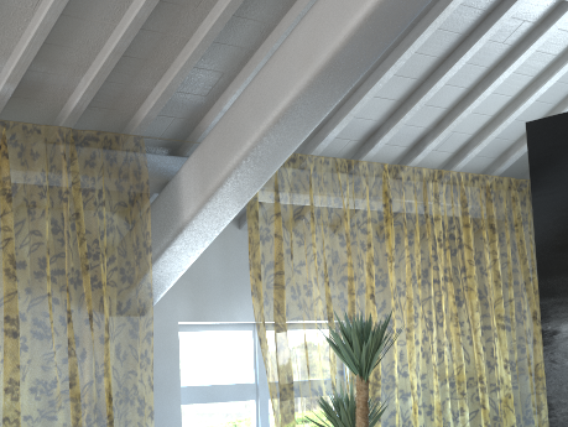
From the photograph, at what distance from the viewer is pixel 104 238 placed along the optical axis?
10420mm

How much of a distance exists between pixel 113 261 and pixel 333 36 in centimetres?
655

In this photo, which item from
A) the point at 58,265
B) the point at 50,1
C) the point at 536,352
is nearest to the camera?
the point at 50,1

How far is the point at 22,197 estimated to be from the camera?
36.4 feet

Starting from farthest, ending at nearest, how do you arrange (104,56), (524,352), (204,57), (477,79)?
(524,352) > (477,79) > (204,57) > (104,56)

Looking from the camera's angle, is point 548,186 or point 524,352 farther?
point 524,352

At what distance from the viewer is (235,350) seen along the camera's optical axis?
7408 mm

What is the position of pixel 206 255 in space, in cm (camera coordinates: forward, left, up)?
(717, 51, -28)

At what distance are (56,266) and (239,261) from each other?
171 inches

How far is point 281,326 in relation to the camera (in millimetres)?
17066

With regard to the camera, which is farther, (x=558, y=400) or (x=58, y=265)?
(x=58, y=265)

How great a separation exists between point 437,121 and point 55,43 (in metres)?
2.80

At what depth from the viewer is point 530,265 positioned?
15240 millimetres

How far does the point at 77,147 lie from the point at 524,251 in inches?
492

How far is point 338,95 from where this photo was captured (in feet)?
17.8

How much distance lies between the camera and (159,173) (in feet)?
20.3

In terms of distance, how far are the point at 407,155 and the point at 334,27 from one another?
239 cm

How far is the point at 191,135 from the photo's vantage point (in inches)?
249

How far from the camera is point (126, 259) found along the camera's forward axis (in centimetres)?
1147

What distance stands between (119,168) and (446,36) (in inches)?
227

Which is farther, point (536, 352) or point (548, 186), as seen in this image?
point (536, 352)

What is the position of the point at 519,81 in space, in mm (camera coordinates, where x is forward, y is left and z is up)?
(7033, -1504, 847)

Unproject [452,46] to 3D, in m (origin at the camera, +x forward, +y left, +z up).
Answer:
(6.45, -0.99, 0.98)
